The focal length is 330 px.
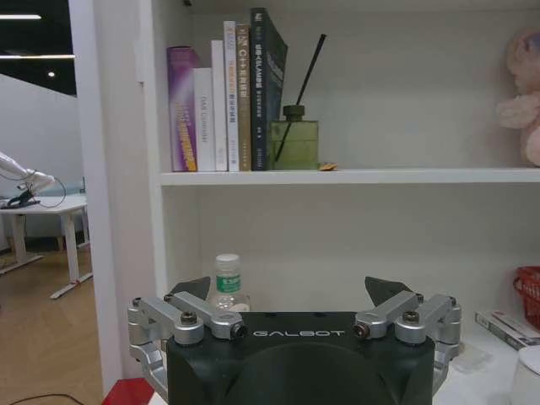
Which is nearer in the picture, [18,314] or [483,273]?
[483,273]

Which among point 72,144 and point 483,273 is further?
point 72,144

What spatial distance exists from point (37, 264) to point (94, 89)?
3.673 metres

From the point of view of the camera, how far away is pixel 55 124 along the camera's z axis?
4552 mm

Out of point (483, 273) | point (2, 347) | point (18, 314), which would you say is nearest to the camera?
point (483, 273)

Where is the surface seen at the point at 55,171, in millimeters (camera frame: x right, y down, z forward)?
(-2938, -478, 4472)

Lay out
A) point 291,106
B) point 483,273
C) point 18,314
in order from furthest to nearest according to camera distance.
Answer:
point 18,314 → point 483,273 → point 291,106

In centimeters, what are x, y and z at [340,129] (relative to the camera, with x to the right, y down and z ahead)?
(15.1, -16.9, 72.6)

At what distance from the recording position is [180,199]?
61.7 centimetres

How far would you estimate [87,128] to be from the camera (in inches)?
28.76

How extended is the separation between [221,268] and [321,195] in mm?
306

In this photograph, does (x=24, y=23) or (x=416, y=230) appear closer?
(x=416, y=230)

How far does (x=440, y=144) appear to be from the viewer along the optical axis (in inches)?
28.64

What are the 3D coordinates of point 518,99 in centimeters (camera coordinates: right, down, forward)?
(46.3, -20.2, 61.7)

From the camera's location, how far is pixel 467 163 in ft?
2.397

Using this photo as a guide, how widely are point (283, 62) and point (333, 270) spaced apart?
47.0 centimetres

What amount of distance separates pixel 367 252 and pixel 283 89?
410 millimetres

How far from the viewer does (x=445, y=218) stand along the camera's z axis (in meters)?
0.750

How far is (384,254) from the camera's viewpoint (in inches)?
30.03

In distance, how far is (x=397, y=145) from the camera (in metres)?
0.729

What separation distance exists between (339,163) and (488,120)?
335 mm

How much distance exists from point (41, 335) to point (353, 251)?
2293 mm

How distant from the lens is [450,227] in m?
0.752
